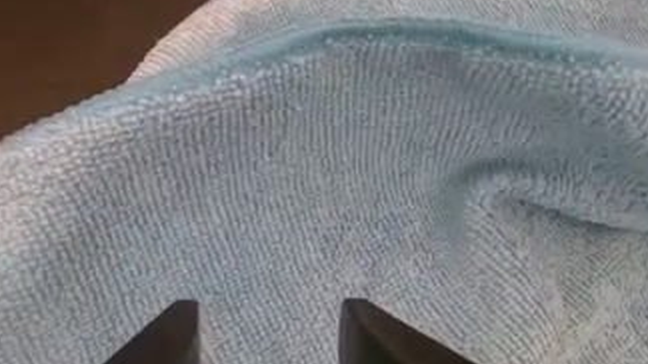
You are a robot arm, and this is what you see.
nearer to lens (the point at (15, 141) / the point at (159, 349)):
the point at (159, 349)
the point at (417, 245) depth:
0.177 m
the point at (3, 117)-the point at (205, 15) closer to camera:
the point at (3, 117)
the point at (279, 311) depth from viewpoint:
0.159 m
the point at (459, 261) camera depth:
0.179 m
